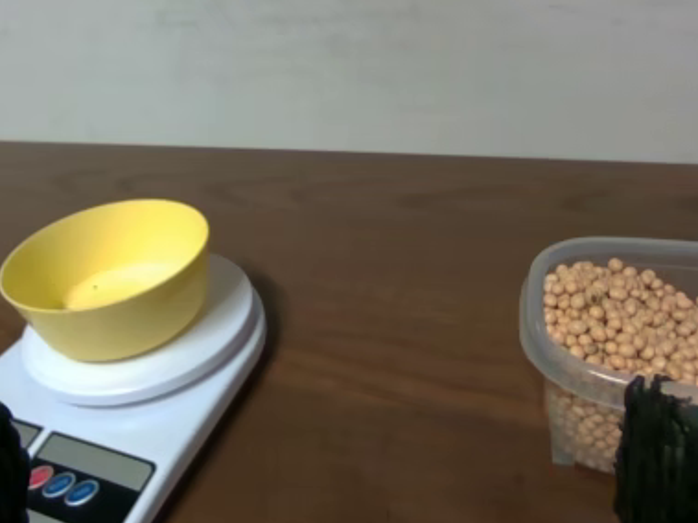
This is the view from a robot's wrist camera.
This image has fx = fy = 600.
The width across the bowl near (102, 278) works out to 11cm.
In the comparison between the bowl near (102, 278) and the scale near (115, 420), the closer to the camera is the scale.
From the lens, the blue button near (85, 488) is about 28cm away.
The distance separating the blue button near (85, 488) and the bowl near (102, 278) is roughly 14cm.
